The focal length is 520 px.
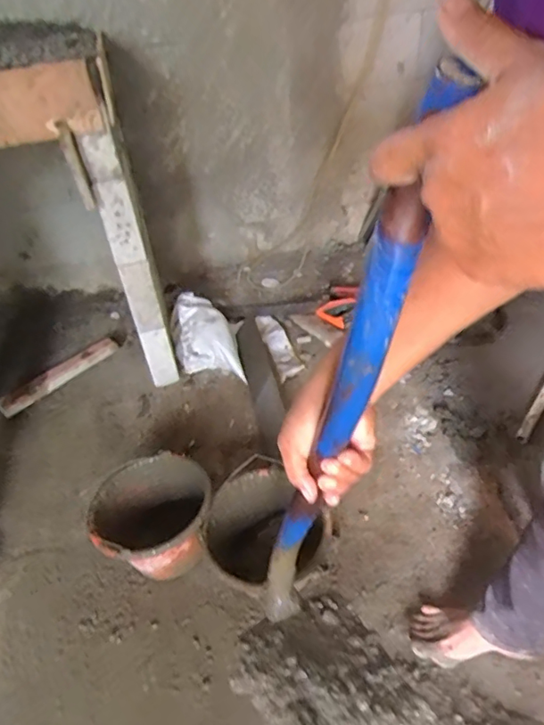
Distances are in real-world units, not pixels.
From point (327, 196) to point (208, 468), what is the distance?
1024 mm

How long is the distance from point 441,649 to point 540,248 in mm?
842

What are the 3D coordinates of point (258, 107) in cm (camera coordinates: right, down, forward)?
(-4.2, -78.5, 159.7)

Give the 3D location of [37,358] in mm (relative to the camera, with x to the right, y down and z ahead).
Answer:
(-775, -13, 1721)

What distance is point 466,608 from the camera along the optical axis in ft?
3.03

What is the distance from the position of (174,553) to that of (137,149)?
1.13m

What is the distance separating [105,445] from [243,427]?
0.35 metres

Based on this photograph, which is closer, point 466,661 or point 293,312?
point 466,661

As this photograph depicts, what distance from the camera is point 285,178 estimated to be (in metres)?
1.70

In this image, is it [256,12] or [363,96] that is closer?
[256,12]

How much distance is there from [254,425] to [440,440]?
452 millimetres

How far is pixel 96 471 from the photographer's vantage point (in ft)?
4.13

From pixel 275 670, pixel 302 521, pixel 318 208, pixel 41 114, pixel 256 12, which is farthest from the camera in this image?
pixel 318 208

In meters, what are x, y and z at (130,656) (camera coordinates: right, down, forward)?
(-0.249, 0.520, 0.917)

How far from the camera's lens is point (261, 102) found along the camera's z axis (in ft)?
5.22

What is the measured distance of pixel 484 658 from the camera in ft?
2.85

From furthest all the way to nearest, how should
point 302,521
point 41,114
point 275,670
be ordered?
1. point 41,114
2. point 275,670
3. point 302,521

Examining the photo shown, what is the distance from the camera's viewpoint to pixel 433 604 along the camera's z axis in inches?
37.55

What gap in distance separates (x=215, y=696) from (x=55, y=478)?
625mm

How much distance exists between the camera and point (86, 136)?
981mm

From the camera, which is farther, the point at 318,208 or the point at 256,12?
the point at 318,208

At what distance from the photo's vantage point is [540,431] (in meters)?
1.22

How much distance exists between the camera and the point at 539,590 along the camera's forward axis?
75.7cm
